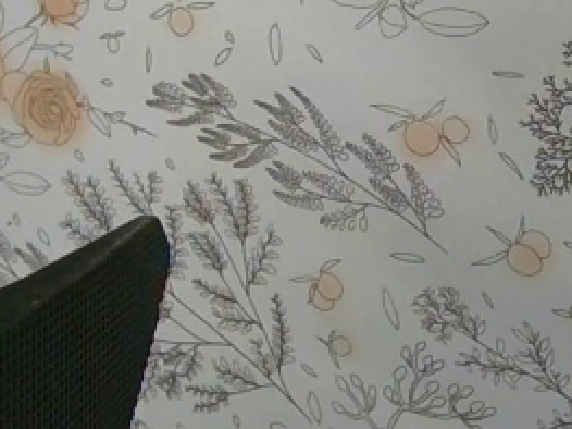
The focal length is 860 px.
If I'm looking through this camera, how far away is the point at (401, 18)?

Seen from the camera, the point at (401, 18) lies at a depth of 0.249 metres.

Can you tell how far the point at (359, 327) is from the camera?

From where the picture was taken, the point at (359, 327) is about 0.283 metres away.

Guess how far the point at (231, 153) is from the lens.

From where the picture was taken, the point at (231, 153) is about 0.288 metres away.

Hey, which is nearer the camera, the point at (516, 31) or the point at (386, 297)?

Of the point at (516, 31) and the point at (386, 297), the camera is closer to the point at (516, 31).

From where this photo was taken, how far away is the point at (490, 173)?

The point at (490, 173) lies at roughly 0.249 metres from the camera.

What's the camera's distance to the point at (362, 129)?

The point at (362, 129) sits 0.264 metres from the camera.

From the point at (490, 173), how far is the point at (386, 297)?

Going straight from the point at (490, 173) to the point at (386, 297) covers 0.055 metres.

